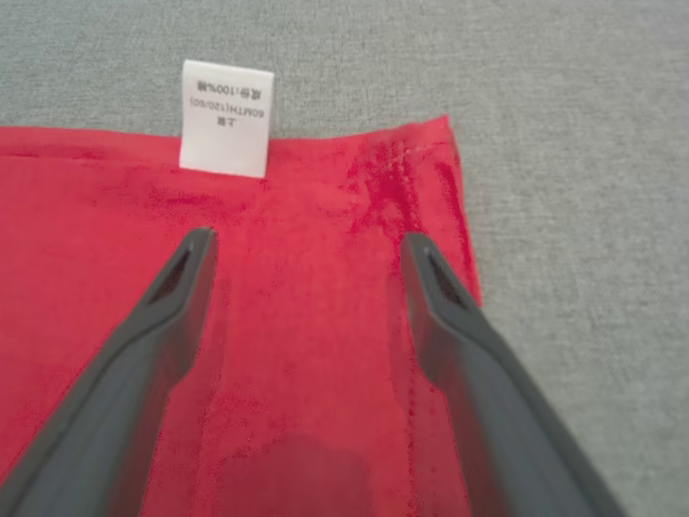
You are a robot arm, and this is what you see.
**Question:** Planning a pinch grasp: is the white label narrower than the 1.1 centimetres finger gap?
Options: No | Yes
**Answer:** No

**Question:** Tell me the distance from the viewpoint to the grey cushion.
Options: 16.3 centimetres | 7.7 centimetres
**Answer:** 16.3 centimetres

**Question:** Find the distance between the grey cushion located at <668, 67> and the white label located at <224, 91>.
Options: 45.5 centimetres | 26.7 centimetres | 15.7 centimetres
**Answer:** 15.7 centimetres

**Question:** I want to know how far the white label is from the camera.
Options: 8.0 centimetres | 12.7 centimetres | 5.0 centimetres | 20.1 centimetres
**Answer:** 12.7 centimetres

